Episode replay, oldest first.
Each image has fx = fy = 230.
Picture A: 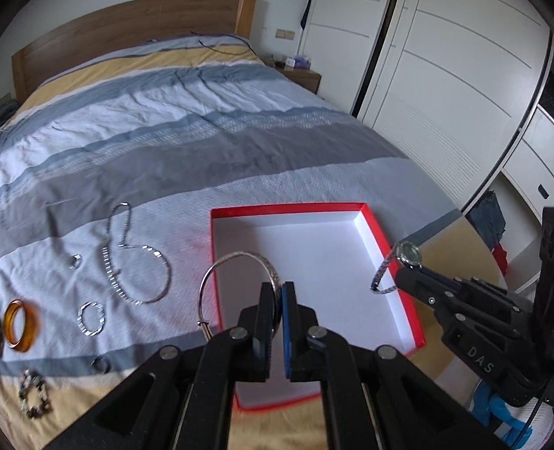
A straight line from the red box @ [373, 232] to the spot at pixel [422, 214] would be 16.6 centimetres long.
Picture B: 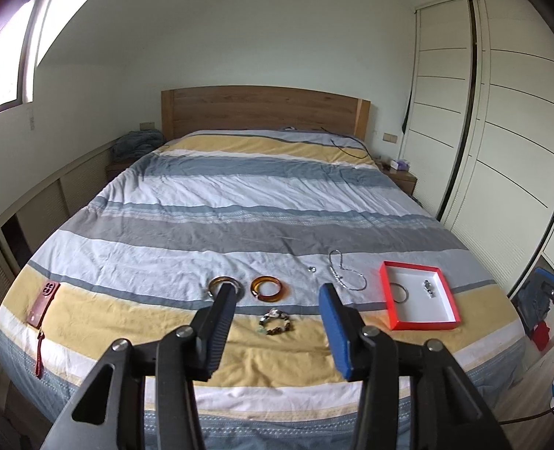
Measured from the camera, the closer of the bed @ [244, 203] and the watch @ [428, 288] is the watch.
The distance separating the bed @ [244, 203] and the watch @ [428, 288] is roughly 69.4 centimetres.
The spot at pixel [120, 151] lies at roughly 151.1 centimetres from the camera.
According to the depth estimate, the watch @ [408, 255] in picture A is 15.1 centimetres from the camera.
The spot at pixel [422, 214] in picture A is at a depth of 35.5 centimetres.
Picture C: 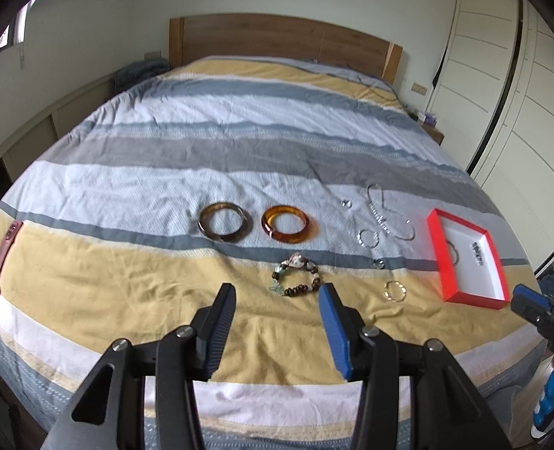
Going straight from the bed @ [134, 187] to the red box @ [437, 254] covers 59.0 centimetres.
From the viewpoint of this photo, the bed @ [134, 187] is 36.8 centimetres away.
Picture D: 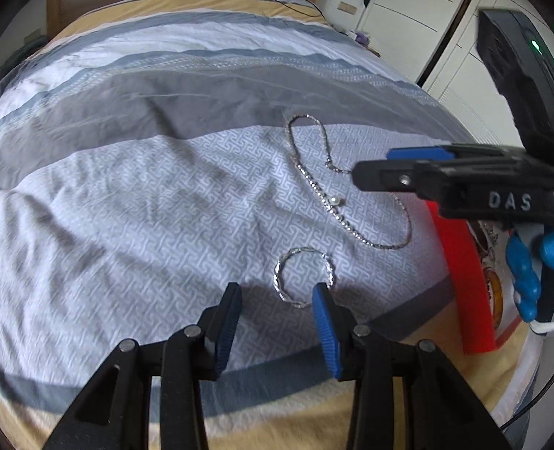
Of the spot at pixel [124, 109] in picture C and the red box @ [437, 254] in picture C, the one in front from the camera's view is the red box @ [437, 254] in picture C.
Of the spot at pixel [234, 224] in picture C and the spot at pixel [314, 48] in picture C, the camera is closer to the spot at pixel [234, 224] in picture C.
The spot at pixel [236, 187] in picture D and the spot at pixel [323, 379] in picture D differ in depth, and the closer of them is the spot at pixel [323, 379] in picture D.
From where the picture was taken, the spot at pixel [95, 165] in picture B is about 131.4 centimetres away.
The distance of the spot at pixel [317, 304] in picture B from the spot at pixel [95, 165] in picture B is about 186.1 centimetres.
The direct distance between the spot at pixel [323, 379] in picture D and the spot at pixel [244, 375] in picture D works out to 4.5 centimetres.
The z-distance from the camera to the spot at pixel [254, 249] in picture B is 62.1 centimetres.
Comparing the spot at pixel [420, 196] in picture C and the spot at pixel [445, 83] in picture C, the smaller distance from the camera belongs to the spot at pixel [420, 196] in picture C.
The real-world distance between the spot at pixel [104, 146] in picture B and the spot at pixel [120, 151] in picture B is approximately 16.0 centimetres.
